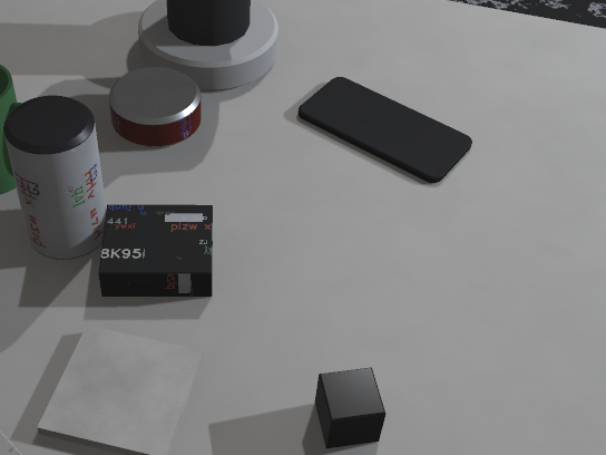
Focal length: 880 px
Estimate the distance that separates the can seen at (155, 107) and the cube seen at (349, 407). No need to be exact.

352 millimeters

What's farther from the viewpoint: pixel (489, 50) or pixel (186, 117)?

pixel (489, 50)

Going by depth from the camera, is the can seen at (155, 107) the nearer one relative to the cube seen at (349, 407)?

no

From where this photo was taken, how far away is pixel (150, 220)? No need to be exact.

709 millimeters

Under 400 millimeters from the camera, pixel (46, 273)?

no

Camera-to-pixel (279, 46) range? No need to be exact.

939 millimeters

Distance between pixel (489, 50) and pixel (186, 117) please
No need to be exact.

358 millimeters

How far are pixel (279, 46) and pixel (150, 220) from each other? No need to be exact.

312 millimeters

